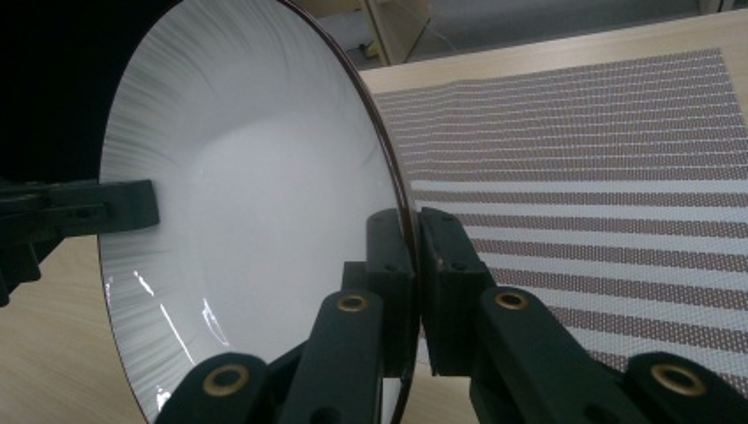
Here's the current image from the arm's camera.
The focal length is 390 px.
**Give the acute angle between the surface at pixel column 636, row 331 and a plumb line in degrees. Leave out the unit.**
89

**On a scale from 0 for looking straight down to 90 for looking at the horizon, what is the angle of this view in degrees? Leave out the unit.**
47

